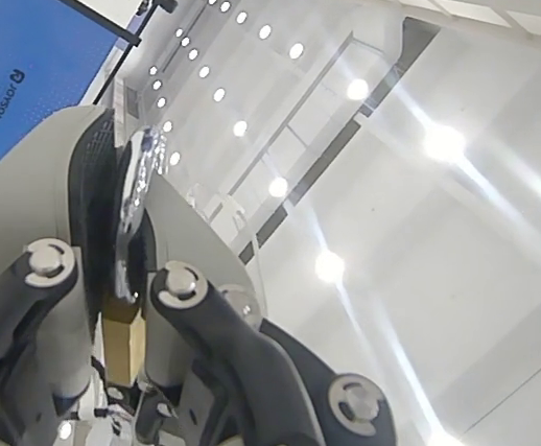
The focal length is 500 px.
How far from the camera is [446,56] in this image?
8775 millimetres

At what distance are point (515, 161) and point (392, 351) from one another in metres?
3.19

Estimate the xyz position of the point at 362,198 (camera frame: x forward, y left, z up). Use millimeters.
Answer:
(9178, -1513, 428)

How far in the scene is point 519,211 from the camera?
7.65 metres

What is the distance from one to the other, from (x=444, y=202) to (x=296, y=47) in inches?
161.81

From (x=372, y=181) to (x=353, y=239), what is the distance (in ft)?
3.39

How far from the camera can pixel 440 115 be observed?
28.388 feet

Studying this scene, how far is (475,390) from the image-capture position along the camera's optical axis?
24.838 ft

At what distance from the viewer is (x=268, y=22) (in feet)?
34.78

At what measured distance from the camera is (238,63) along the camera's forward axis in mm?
10771

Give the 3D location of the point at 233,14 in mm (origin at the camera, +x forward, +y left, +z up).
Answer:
(11210, 746, 4756)

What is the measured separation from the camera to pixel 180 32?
1083.9 centimetres

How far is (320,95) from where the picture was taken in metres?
9.74

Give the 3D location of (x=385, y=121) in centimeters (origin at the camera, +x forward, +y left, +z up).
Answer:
(925.3, -194.4, 175.5)

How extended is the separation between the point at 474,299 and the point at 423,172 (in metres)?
2.00

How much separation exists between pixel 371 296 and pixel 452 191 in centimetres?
199.8

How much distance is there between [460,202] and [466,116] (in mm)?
1340

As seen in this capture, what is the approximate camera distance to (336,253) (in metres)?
9.22

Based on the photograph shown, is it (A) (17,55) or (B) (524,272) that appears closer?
(A) (17,55)
